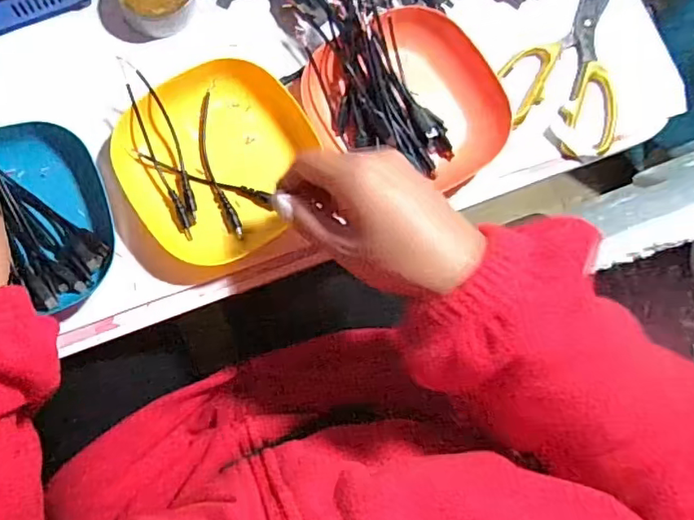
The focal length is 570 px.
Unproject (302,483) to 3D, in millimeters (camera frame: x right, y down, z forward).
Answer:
(-28, 132, 338)

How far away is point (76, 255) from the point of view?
0.385 metres

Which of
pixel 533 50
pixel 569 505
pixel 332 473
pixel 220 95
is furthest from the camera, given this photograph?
pixel 533 50

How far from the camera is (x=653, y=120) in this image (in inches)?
19.59

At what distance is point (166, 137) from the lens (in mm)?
410

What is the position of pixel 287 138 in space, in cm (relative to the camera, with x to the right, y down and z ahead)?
(-4.7, -9.3, 43.0)

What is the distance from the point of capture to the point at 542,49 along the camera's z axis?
1.583 feet

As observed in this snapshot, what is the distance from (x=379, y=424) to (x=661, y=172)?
0.467 m

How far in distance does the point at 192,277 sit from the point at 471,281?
7.97 inches

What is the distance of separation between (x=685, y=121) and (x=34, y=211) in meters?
0.802

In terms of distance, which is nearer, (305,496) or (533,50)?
(305,496)

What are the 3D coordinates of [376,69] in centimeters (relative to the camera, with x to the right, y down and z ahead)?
(1.9, -14.2, 43.1)

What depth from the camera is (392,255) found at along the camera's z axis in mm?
316

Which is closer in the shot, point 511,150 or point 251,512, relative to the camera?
point 251,512

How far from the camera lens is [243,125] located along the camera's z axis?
1.408ft

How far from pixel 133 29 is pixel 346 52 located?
0.173 m

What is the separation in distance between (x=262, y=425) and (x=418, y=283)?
7.81 inches

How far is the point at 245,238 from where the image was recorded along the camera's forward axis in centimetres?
41.2

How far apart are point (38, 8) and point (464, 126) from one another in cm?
34.0

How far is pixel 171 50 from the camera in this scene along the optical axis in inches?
17.15

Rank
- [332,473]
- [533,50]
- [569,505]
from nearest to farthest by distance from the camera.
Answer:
[569,505] → [332,473] → [533,50]

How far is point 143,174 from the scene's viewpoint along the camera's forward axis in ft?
1.328

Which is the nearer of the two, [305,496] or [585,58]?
[305,496]
